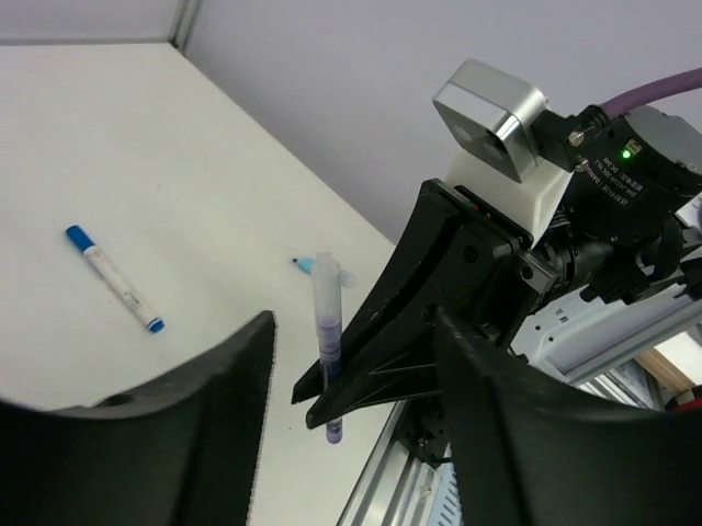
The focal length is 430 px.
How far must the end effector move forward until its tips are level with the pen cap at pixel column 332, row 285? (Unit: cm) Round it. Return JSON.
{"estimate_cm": 2}

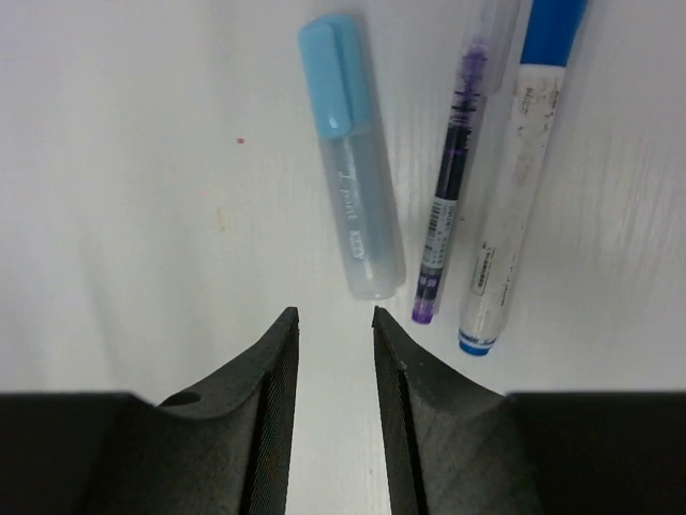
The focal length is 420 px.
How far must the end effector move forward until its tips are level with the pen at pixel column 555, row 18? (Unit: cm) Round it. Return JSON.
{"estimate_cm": 6}

